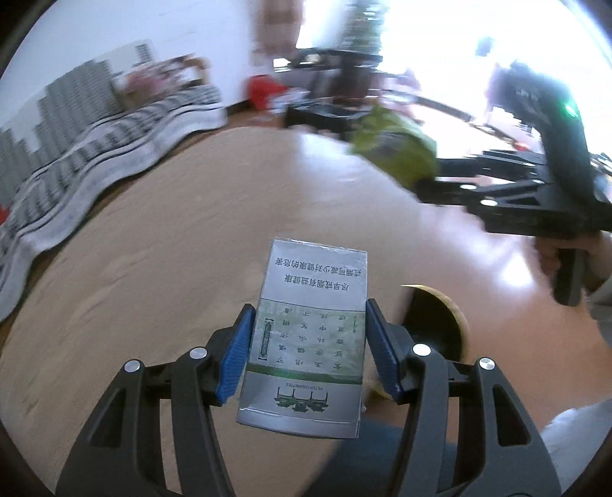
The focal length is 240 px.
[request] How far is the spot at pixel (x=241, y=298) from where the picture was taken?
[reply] 23.6 cm.
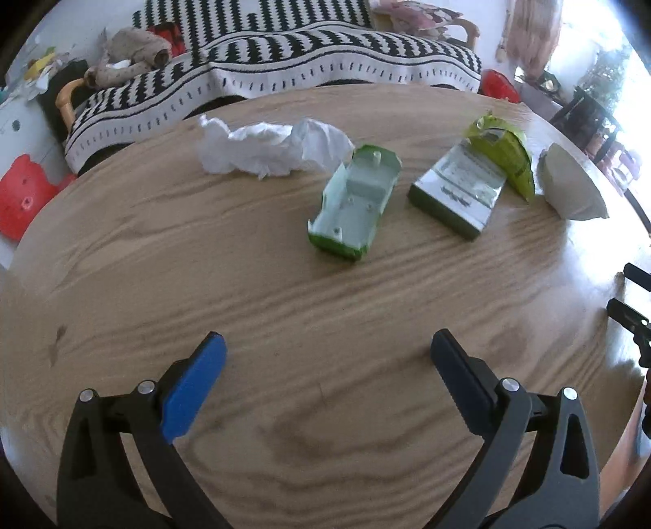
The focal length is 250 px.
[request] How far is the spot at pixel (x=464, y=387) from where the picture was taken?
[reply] 7.3 cm.
